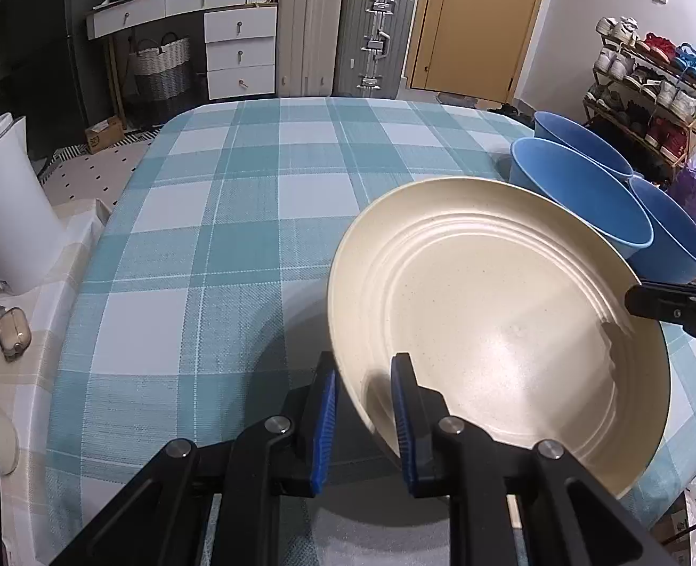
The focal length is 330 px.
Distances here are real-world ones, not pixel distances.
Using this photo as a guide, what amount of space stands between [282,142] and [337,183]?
13.2 cm

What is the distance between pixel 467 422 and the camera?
75mm

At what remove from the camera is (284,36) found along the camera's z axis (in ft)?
4.43

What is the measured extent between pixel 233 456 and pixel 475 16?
2.97 m

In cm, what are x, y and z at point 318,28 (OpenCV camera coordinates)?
(-17.4, -134.4, 133.9)

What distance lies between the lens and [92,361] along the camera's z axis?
0.651ft

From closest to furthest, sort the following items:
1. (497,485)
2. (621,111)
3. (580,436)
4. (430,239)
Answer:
(497,485)
(580,436)
(430,239)
(621,111)

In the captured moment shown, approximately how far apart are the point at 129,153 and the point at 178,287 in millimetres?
1742

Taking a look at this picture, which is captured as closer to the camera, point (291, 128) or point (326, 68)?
point (291, 128)

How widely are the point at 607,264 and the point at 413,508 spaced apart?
0.21 metres

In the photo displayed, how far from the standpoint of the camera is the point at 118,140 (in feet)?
4.93

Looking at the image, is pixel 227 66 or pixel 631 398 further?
pixel 227 66

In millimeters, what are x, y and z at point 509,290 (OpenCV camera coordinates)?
(101, 5, 187)

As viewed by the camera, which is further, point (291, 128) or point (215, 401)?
point (291, 128)

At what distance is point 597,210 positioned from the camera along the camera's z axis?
0.33 m

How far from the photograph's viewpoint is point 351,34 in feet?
4.53

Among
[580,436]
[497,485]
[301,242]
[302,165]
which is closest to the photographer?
[497,485]

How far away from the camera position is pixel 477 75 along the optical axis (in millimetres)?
2248

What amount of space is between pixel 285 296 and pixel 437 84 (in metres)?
2.76

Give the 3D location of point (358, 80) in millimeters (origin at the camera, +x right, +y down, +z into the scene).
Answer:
(49, -1140, 1586)

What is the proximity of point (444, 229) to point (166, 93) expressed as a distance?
1.99 meters

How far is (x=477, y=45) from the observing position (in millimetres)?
2025

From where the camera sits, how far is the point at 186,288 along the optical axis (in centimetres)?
25.6
